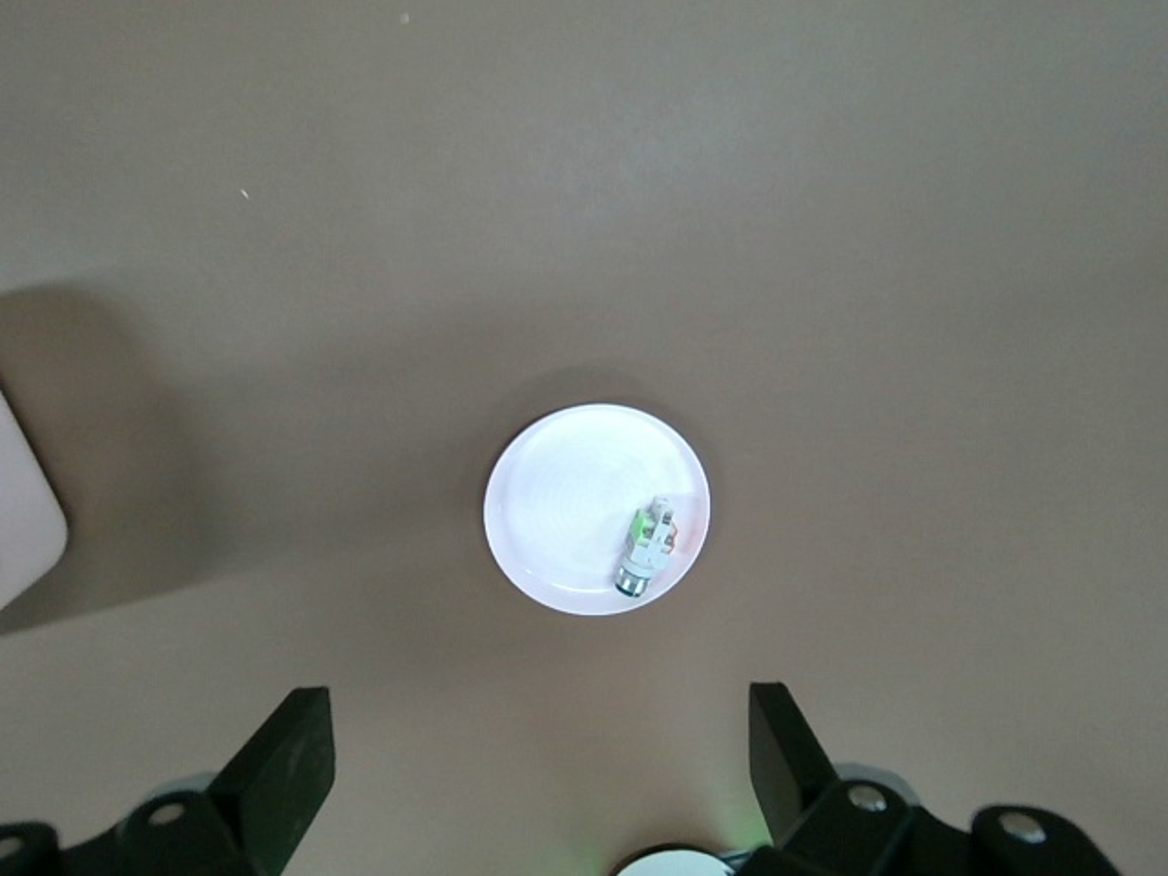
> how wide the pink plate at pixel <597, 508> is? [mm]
Somewhere near 187mm.
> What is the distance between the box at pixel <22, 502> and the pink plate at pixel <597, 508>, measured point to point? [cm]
The distance is about 42.5cm.
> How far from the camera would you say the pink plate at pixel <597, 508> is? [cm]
The camera is 58.8cm from the pink plate at pixel <597, 508>.
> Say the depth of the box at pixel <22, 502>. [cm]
Roughly 50.5cm.
